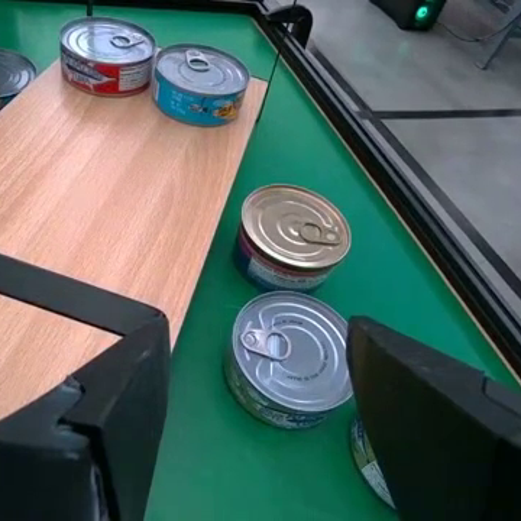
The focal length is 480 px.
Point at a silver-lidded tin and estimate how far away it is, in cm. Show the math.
Pixel: (290, 355)
Edges: (280, 291), (293, 429)
Size in pixels = sqrt((293 - 280)^2 + (429 - 291)^2) = 139 px
Actual size: about 9.1 cm
Depth = focal length * actual size / size in pixels = 480 * 9.1 / 139 = 31.4 cm
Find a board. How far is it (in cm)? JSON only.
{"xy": [38, 232], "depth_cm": 30.3}
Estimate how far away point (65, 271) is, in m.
0.289
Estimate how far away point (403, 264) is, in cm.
41.8
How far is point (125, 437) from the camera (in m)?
0.070
